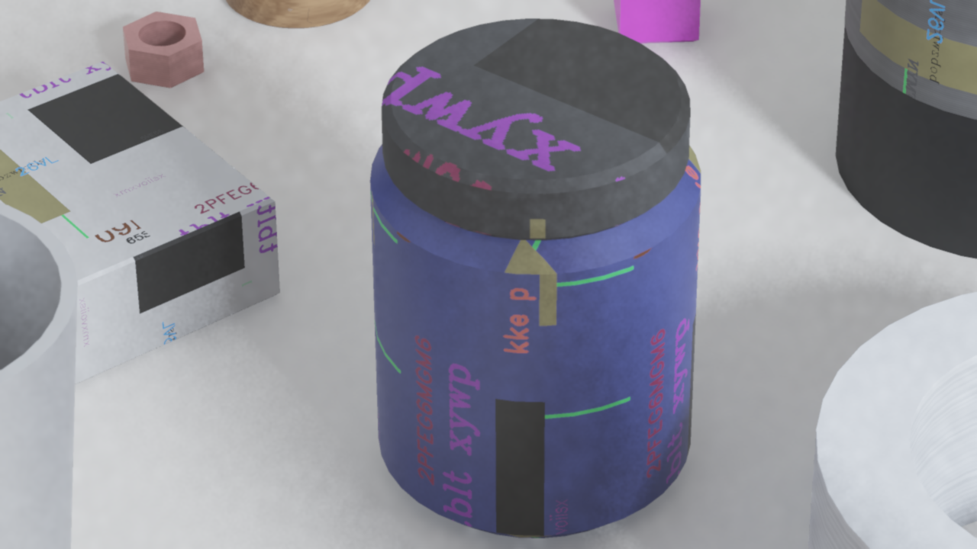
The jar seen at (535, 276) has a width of 6.8cm.
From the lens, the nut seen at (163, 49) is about 85.4cm away.
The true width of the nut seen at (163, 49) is 2.0cm.
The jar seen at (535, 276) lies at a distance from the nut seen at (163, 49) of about 21.8cm.
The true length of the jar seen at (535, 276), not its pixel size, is 11.1cm.
